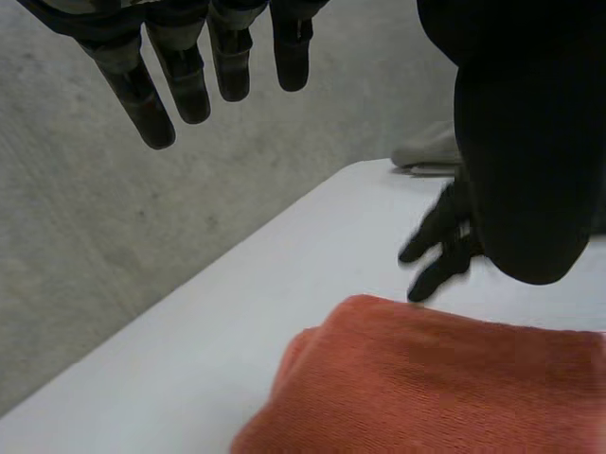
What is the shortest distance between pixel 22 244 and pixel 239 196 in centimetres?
38.1

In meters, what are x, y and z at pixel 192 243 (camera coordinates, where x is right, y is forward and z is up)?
(-0.214, 0.717, -0.026)

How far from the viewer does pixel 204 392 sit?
1.311 feet

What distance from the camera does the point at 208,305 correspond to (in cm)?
57.9

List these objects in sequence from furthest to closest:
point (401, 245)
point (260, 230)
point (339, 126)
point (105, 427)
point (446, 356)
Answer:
point (339, 126)
point (260, 230)
point (401, 245)
point (105, 427)
point (446, 356)

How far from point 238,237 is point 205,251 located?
78 mm

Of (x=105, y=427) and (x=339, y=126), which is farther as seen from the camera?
(x=339, y=126)

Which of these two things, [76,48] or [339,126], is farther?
[339,126]

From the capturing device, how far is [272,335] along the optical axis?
445 millimetres

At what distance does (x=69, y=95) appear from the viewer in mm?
567

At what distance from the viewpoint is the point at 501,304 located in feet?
1.164

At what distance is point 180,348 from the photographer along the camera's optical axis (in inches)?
19.66

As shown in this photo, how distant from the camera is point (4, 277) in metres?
0.521

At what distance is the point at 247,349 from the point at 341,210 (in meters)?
0.367

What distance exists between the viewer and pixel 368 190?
76.4cm

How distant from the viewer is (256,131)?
2.652 feet

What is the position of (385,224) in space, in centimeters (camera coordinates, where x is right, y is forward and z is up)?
(13.1, 59.7, 0.9)

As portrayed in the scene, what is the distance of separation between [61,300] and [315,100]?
692 millimetres

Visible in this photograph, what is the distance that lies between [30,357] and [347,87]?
2.968 ft

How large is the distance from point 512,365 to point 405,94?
1094mm

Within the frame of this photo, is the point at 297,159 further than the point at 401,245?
Yes

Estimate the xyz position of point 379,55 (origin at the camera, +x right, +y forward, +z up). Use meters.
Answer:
(0.224, 1.102, 0.522)

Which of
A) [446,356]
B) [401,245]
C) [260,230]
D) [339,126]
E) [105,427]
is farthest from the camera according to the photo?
[339,126]
